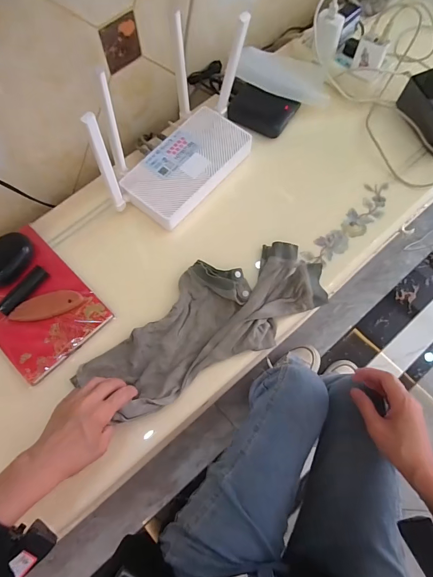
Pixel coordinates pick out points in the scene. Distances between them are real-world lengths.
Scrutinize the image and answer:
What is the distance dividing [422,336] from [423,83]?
0.667 metres

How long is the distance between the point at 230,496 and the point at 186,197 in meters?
0.431

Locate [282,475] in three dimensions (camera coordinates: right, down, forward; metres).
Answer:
(0.087, 0.248, 0.427)

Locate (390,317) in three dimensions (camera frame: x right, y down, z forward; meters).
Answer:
(0.512, 0.094, 1.031)

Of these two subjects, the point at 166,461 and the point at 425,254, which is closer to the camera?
the point at 166,461

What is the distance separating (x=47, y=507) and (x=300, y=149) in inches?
26.53

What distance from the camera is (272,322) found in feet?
1.586

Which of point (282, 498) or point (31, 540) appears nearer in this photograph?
point (31, 540)

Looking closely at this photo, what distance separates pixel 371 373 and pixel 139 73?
59.5cm

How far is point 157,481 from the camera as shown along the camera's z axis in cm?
83.1

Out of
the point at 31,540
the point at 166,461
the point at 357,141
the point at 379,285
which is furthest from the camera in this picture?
the point at 379,285

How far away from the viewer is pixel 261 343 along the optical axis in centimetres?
46.6

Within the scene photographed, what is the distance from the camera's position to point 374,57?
0.610 metres

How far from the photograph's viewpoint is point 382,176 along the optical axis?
0.593 metres

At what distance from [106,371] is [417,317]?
94.1 centimetres

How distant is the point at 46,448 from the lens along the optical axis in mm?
321

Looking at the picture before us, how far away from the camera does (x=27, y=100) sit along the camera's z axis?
19.28 inches

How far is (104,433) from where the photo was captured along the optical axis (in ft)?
1.214

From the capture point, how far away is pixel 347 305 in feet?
3.392

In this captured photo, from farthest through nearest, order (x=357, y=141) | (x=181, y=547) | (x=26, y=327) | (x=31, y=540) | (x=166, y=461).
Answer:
(x=166, y=461) > (x=357, y=141) > (x=26, y=327) > (x=181, y=547) > (x=31, y=540)

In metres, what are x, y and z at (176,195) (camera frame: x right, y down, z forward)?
(-0.061, -0.136, 0.542)

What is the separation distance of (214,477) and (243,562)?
10.6 cm
